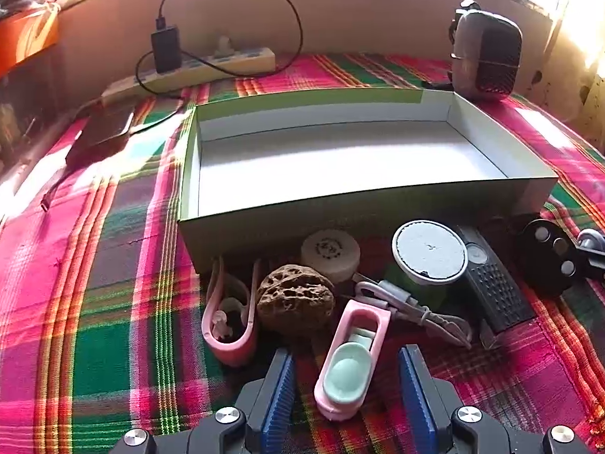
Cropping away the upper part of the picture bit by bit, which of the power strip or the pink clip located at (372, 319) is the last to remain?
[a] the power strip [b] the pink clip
b
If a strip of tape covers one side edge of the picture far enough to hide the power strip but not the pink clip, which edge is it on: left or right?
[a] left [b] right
a
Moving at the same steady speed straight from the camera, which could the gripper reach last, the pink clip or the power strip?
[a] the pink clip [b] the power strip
b
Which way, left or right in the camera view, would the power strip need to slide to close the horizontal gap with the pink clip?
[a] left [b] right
b
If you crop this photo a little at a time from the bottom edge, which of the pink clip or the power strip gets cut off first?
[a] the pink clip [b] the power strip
a
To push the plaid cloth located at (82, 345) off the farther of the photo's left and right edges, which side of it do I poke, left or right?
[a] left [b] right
a
